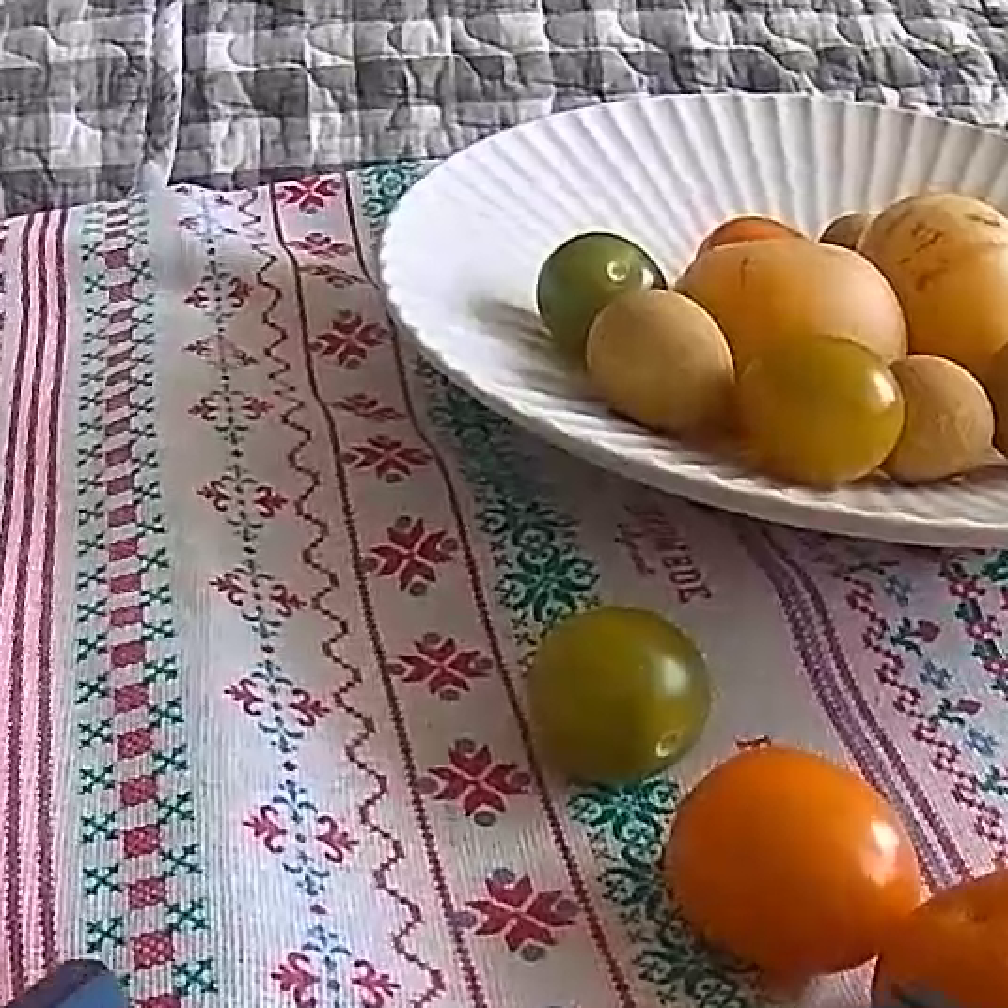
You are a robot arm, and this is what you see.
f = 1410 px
1. If air were blown at the piled fruit at [897, 386] from the outside inward toward the photo's middle, which way would the piled fruit at [897, 386] be pushed, right or left?
A: right
B: left
B
2. To reach the piled fruit at [897, 386] starting at the green tomato at [615, 683], which would be the wrong way to move in the image, right or left?
A: right
B: left
B
3. With y measured upward from the image's bottom edge, which of the piled fruit at [897, 386] or the green tomato at [615, 683] comes first when sorting by y ascending?
A: the piled fruit
B: the green tomato
B
